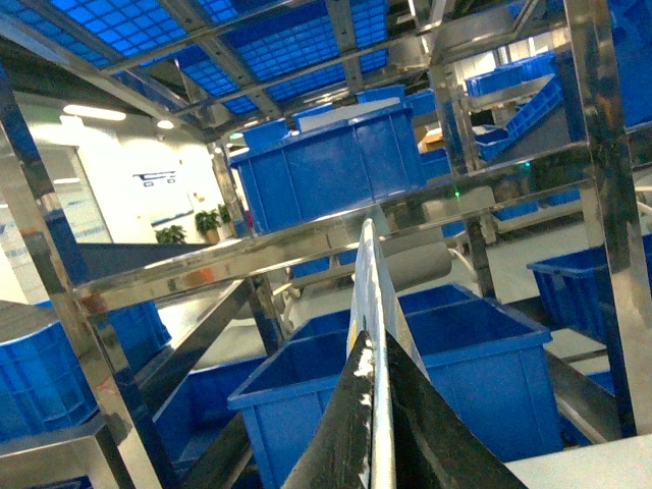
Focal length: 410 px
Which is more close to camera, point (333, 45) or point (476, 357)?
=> point (476, 357)
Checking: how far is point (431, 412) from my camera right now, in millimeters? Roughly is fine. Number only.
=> 70
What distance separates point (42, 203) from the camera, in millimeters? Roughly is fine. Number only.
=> 522
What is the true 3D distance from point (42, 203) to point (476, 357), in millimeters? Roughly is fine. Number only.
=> 607
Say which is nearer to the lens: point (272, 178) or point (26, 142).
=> point (26, 142)
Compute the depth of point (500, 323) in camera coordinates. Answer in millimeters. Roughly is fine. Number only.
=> 737
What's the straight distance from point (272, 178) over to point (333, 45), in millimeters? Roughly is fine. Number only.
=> 339
